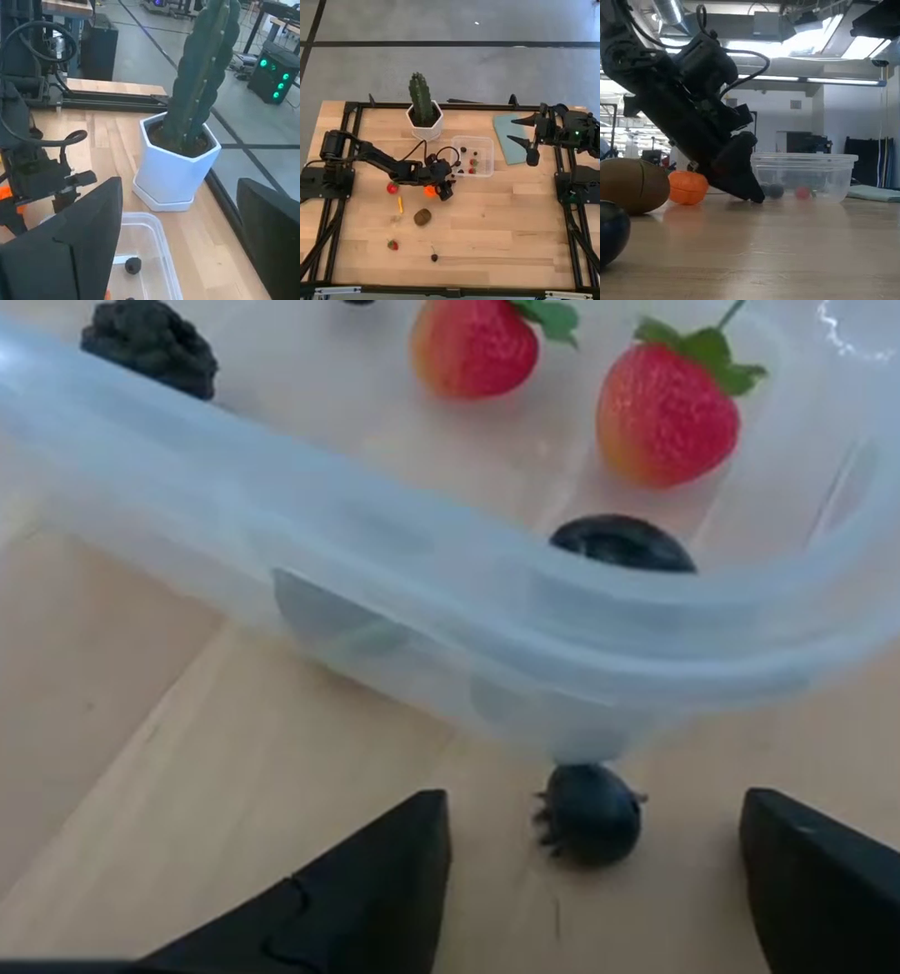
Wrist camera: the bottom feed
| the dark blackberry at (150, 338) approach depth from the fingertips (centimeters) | 6 |
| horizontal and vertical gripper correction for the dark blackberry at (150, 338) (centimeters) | left: 8, then up: 7 |
